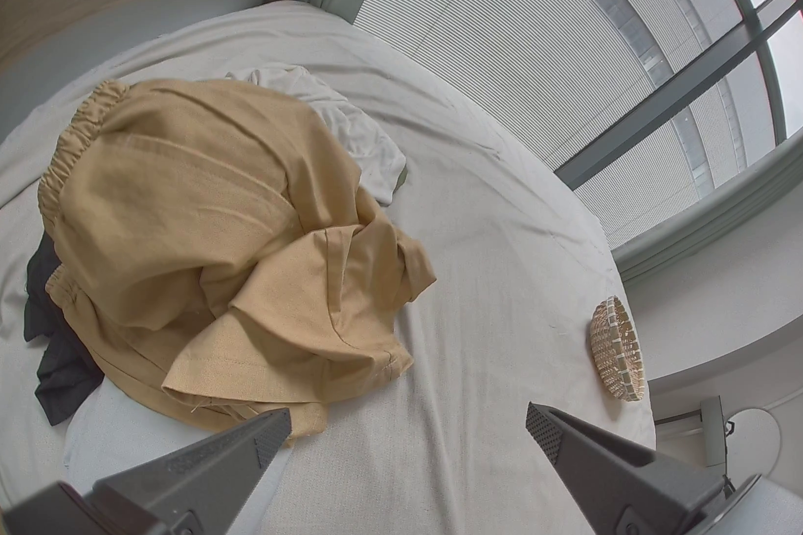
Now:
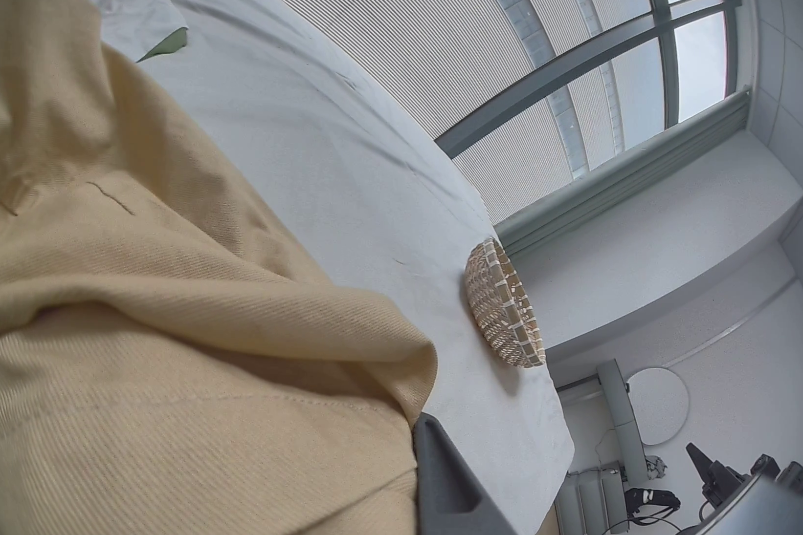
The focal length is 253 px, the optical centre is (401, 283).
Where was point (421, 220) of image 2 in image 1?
[562, 284]
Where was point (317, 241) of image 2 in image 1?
[514, 324]
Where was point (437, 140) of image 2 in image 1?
[560, 171]
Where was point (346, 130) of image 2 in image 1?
[511, 218]
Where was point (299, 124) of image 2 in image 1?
[489, 230]
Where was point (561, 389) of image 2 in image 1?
[663, 422]
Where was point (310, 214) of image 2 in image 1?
[509, 306]
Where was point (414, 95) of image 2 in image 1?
[537, 132]
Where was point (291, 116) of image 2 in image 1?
[483, 224]
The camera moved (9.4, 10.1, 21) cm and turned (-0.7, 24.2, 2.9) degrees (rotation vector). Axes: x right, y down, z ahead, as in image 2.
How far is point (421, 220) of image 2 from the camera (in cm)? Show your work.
In image 1: (562, 284)
Lens distortion: too large to triangulate
Estimated depth ≈ 46.9 cm
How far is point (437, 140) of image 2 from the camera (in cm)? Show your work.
In image 1: (560, 171)
Lens distortion: too large to triangulate
Estimated depth ≈ 129.3 cm
